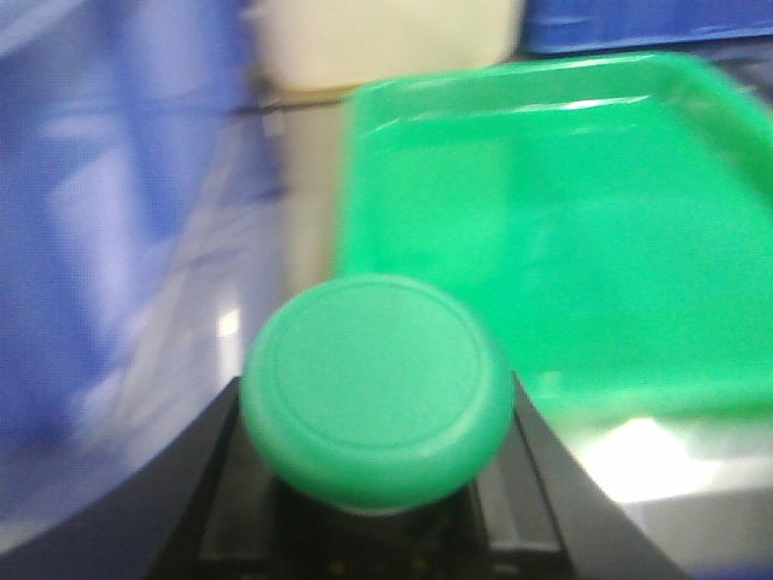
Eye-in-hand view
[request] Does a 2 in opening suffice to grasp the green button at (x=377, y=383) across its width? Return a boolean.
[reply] true
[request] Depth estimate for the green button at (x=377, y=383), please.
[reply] around 7.5 cm
